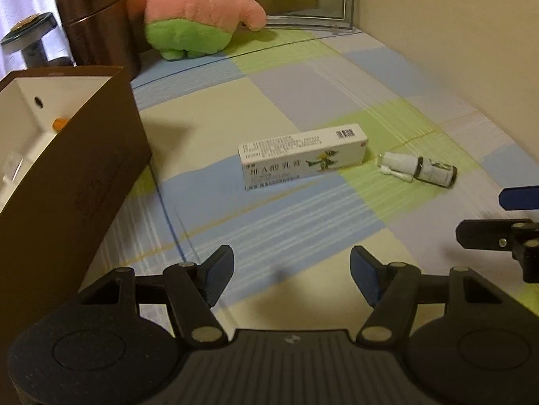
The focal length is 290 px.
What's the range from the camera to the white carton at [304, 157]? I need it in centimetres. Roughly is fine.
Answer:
About 27 cm.
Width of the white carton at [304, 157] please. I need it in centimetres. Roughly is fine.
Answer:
Roughly 4 cm.
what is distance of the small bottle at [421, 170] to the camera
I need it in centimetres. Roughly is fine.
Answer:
Around 28 cm.
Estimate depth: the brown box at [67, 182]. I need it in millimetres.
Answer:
I'd estimate 177 mm.
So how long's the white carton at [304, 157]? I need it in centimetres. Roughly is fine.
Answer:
I'd guess 12 cm.
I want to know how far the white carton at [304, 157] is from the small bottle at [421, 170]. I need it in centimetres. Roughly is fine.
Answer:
Straight line: 12 cm.
